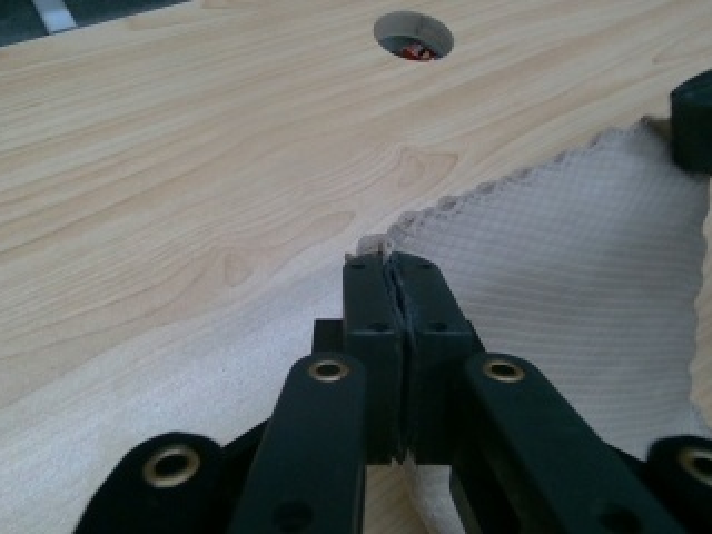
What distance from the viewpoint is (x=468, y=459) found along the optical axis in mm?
73

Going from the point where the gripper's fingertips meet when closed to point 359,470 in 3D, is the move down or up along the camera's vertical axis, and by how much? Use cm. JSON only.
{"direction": "down", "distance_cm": 1.6}

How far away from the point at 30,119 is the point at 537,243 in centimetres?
23.0

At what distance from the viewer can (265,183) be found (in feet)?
0.723

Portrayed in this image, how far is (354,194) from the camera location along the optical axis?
224mm

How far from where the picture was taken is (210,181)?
0.710 ft

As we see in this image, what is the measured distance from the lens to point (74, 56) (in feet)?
0.807

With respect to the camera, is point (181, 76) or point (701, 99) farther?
point (181, 76)

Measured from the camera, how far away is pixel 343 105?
0.835 feet

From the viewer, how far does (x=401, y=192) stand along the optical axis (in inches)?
9.00

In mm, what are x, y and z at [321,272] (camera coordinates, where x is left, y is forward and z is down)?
(14, 200, 2)

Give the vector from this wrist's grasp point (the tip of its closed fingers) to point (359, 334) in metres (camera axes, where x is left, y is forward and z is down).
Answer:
(0.005, -0.034, 0.004)

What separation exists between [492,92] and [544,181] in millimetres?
165

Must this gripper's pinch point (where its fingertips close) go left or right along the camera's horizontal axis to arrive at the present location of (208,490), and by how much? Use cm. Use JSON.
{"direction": "left", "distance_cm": 2.2}

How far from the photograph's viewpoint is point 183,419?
0.163 metres

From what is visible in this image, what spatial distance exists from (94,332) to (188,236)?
52 mm

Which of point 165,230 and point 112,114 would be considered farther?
point 112,114

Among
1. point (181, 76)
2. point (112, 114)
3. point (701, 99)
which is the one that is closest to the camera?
point (701, 99)

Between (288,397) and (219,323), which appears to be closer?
(288,397)

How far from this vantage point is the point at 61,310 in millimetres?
176

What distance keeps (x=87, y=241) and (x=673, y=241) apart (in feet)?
0.687

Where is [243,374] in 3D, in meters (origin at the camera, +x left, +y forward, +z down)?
(0.041, 0.173, 0.039)

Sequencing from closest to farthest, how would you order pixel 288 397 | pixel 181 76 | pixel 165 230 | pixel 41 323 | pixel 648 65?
pixel 288 397
pixel 41 323
pixel 165 230
pixel 181 76
pixel 648 65

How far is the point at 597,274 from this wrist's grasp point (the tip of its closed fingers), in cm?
7.2

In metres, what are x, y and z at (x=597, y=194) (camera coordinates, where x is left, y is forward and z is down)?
(-0.066, 0.135, -0.020)

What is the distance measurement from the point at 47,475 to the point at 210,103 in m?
0.178

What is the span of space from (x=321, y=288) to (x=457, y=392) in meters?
0.126
